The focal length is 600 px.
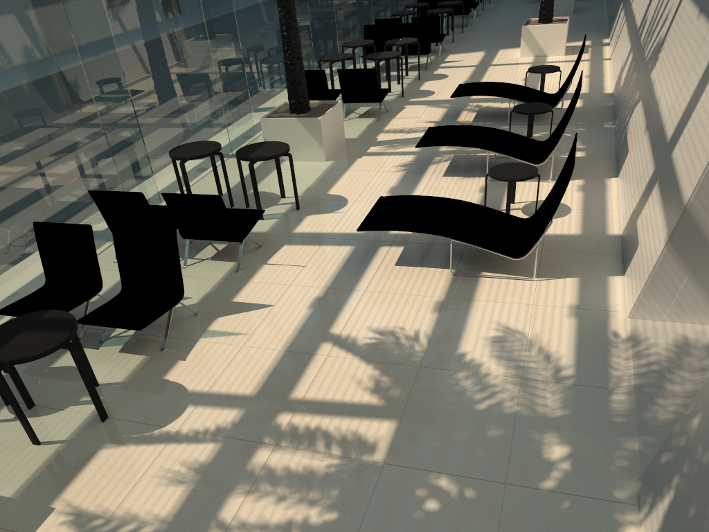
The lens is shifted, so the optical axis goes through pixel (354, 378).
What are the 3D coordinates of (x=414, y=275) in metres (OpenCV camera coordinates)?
(0.62, -1.07, 6.25)

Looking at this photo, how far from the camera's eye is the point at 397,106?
11607 millimetres

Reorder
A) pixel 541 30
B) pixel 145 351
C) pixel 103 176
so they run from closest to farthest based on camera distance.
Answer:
pixel 145 351
pixel 103 176
pixel 541 30

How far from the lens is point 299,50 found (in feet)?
29.4

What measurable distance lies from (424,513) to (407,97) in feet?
34.6

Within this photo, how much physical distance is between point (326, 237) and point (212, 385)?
113 inches

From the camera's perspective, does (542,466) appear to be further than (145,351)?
No

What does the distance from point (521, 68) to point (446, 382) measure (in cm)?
1126

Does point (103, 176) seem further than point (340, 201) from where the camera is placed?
No

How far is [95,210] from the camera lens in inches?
284

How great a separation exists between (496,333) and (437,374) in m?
0.77

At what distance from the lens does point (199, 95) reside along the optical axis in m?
8.94

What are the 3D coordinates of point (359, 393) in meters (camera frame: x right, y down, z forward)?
(0.04, 0.12, 4.80)

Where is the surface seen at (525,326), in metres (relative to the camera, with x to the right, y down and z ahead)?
(1.51, -0.46, 5.34)

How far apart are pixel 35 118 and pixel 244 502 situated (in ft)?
16.0

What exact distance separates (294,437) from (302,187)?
204 inches

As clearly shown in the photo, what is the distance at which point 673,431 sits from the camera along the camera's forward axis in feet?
11.5

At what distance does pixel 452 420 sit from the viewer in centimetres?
445

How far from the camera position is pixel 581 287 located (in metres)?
5.79

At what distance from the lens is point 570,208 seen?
7220 mm

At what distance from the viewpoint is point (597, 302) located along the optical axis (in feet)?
18.2

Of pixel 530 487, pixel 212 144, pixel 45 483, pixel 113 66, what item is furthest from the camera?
pixel 212 144

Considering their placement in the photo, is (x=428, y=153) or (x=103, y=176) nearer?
(x=103, y=176)
